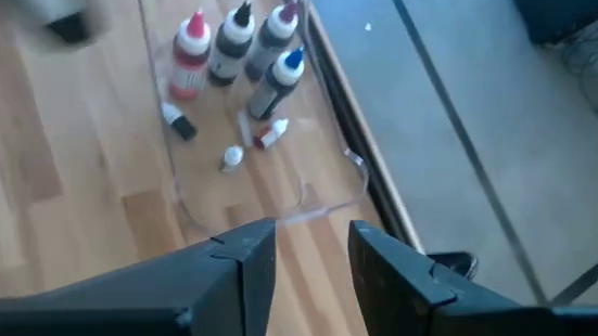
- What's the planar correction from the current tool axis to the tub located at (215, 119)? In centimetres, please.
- left by 8.9 cm and down by 2.7 cm
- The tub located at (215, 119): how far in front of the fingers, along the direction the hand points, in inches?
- 11.8 in
